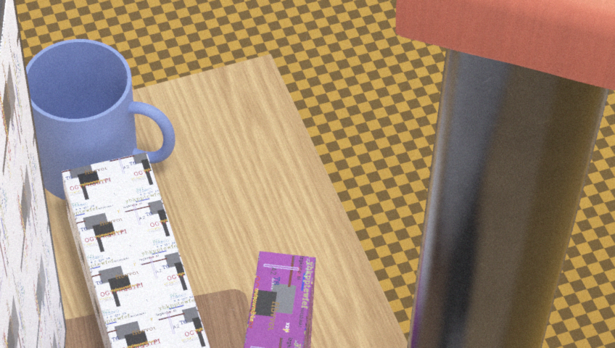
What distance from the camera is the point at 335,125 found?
266.4 centimetres

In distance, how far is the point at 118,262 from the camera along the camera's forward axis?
1.309 metres

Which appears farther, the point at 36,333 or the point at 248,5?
the point at 248,5

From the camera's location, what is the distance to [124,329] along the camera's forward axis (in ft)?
4.175

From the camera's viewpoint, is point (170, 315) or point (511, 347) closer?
point (511, 347)

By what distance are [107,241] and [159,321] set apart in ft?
0.275

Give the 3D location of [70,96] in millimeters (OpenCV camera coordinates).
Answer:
(-199, -66, 1442)

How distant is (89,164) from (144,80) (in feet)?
4.369

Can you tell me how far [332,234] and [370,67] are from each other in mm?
1344

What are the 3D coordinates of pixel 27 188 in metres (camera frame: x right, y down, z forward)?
(-0.160, 0.008, 0.979)

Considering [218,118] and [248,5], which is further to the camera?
[248,5]

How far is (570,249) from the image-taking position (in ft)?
8.315

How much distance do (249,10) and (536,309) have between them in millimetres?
1972

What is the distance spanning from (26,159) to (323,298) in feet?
1.483

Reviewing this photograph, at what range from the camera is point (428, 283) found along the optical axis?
34.59 inches

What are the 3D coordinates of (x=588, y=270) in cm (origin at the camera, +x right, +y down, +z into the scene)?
(41.2, 14.2, 251.2)

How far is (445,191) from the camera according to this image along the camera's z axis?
2.644ft

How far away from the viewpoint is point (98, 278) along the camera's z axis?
4.262 feet

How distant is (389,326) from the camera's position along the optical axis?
1362 millimetres

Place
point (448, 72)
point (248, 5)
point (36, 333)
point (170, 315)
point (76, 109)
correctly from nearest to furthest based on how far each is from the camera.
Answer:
point (448, 72) → point (36, 333) → point (170, 315) → point (76, 109) → point (248, 5)

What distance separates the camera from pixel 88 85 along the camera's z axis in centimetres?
143.4

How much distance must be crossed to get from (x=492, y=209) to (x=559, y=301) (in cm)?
172.1

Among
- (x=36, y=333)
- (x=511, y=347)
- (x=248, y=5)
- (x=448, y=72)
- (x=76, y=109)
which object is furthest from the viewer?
(x=248, y=5)
